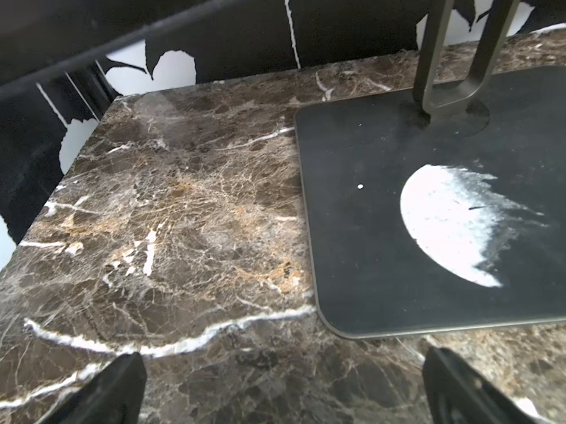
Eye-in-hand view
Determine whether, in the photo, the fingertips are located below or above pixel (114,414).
above
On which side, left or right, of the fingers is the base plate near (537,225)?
right
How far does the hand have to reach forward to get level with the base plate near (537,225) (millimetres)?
85
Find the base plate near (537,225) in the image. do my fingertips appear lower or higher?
lower
